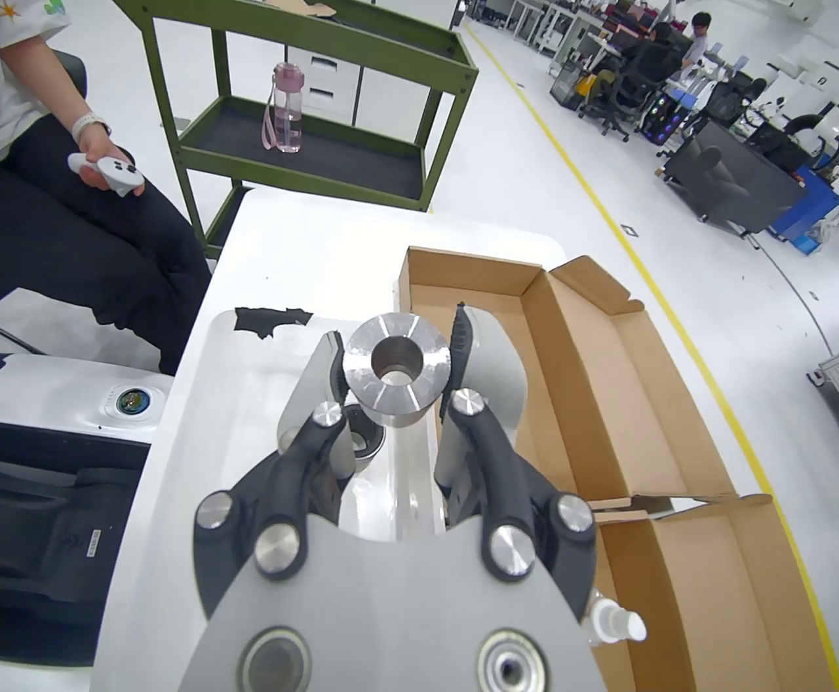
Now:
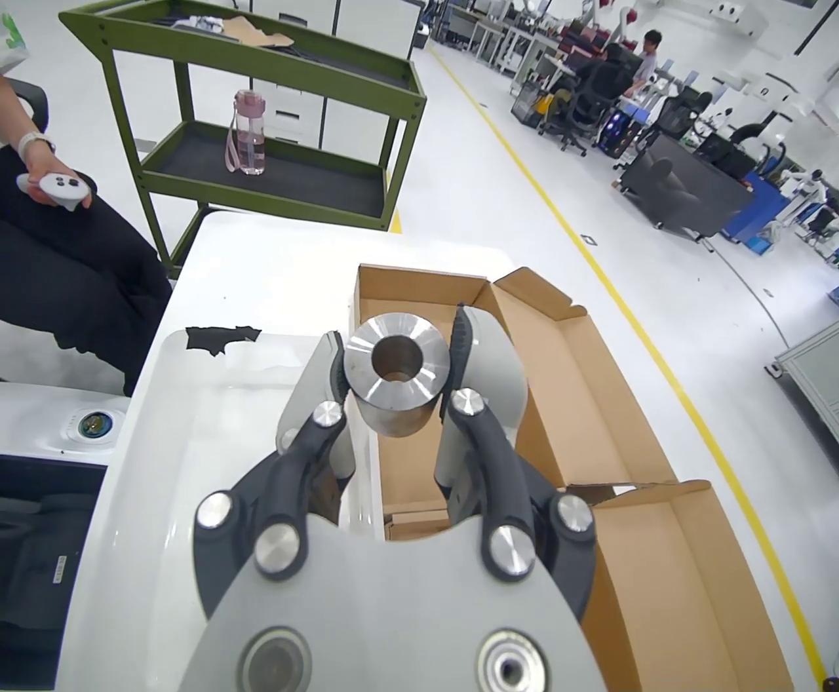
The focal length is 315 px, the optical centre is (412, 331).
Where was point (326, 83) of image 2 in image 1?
[371, 53]
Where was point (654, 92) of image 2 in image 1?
[702, 76]
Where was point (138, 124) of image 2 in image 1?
[173, 101]
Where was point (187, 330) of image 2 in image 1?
[236, 311]
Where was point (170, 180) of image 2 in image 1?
[207, 156]
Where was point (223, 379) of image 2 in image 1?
[269, 363]
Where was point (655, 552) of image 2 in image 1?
[716, 569]
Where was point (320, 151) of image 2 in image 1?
[356, 129]
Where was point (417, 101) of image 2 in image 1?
[467, 74]
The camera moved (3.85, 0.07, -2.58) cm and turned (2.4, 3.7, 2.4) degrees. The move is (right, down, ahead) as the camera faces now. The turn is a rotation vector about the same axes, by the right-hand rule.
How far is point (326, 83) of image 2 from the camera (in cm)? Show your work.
Same point in image 1: (371, 53)
Lens distortion: too large to triangulate
Depth ≈ 60.1 cm
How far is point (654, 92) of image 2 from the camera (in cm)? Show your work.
Same point in image 1: (702, 76)
Lens distortion: too large to triangulate
Depth ≈ 336.2 cm
